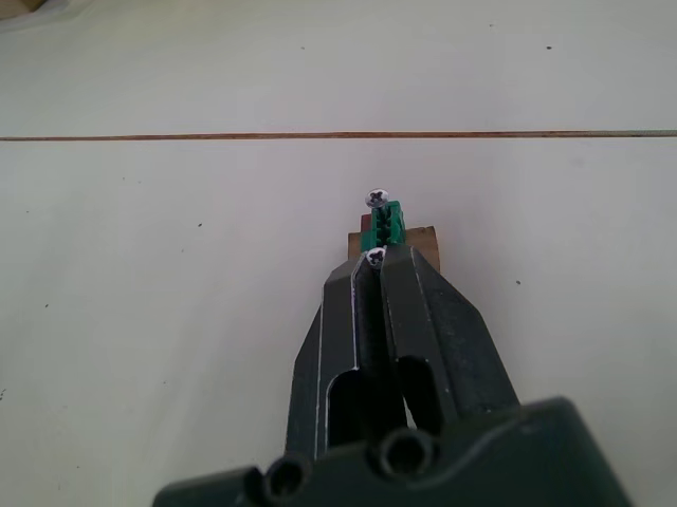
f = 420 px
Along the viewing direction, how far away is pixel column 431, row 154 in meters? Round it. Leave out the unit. 0.15
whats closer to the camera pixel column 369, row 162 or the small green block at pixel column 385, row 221 small green block at pixel column 385, row 221
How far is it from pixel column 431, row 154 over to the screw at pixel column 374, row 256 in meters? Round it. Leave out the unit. 0.07
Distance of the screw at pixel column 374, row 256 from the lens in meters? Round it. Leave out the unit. 0.09
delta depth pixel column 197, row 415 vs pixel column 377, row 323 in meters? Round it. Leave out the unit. 0.04
